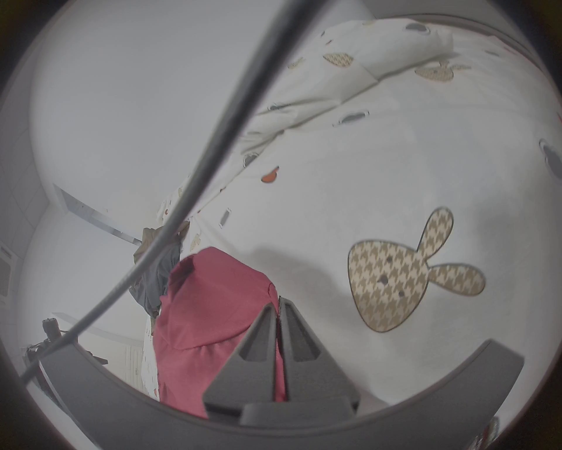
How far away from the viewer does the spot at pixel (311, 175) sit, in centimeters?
16.6 cm
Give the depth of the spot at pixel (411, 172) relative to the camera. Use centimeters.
8.8 cm
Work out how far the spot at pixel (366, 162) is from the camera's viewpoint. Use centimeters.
11.9 cm
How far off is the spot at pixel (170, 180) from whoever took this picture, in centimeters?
98.8 cm
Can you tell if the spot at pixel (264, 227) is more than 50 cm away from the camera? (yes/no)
no
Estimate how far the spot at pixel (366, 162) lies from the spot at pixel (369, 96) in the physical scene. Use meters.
0.128 m
